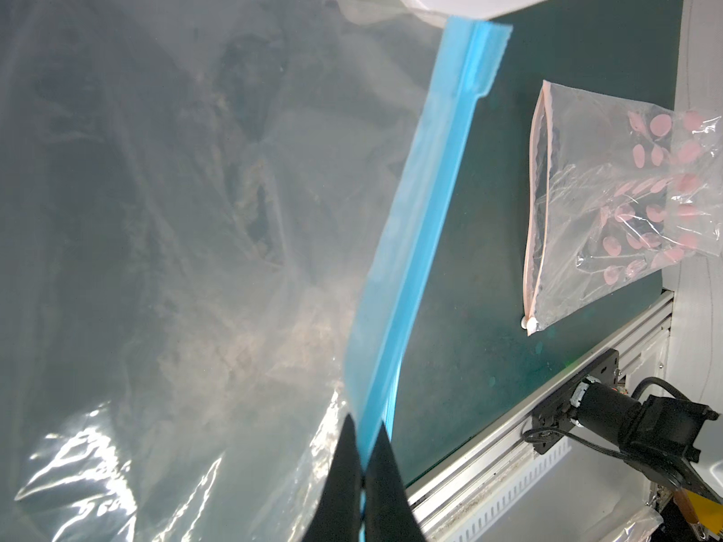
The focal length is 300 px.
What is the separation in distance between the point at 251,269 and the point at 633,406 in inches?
19.30

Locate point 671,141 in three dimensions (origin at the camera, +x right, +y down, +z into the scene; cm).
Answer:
(40.9, -16.1, 39.4)

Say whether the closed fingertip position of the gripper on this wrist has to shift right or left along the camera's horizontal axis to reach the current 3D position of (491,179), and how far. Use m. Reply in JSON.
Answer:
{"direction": "right", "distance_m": 0.127}

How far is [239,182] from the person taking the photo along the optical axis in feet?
0.636

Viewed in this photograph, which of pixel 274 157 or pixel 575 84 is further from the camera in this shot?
pixel 575 84

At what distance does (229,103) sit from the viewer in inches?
7.19

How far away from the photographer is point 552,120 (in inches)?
11.67

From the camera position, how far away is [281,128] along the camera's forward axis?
0.654ft

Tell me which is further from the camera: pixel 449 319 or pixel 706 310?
pixel 706 310

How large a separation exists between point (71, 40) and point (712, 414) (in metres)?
0.624

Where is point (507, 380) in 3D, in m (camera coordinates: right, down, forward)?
(0.177, 0.124, 0.373)

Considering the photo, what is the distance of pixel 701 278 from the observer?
20.79 inches

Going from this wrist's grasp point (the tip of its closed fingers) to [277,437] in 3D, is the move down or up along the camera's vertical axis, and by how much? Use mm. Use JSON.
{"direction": "down", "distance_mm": 75}

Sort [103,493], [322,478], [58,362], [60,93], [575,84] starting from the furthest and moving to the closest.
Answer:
[575,84], [322,478], [103,493], [58,362], [60,93]

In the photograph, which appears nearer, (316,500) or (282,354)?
(282,354)

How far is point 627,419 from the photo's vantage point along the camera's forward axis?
390 millimetres

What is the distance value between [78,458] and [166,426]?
1.77 inches

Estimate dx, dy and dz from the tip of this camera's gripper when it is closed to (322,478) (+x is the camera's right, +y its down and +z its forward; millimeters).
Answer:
(-35, 126, 182)

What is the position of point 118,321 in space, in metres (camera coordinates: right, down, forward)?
(-0.142, 0.028, 0.179)

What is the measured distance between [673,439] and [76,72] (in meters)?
0.601

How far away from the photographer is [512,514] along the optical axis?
1.420 ft

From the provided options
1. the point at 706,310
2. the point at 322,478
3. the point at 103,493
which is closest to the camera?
the point at 103,493

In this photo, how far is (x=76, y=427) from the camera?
0.592 feet

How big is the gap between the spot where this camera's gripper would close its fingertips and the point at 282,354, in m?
0.147

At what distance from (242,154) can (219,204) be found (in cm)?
3.3

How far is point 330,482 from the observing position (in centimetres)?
7.0

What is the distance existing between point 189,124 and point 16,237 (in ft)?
0.328
